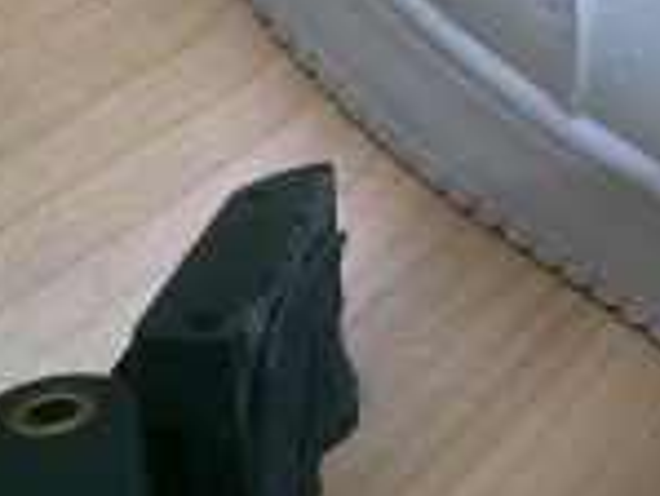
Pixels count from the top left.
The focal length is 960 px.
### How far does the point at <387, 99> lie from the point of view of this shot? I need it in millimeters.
134

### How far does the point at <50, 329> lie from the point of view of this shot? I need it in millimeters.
130

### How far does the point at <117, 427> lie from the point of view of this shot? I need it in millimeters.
69

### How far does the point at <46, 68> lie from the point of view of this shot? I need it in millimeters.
144

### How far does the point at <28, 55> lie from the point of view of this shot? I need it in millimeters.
144

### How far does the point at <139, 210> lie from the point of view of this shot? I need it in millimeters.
137

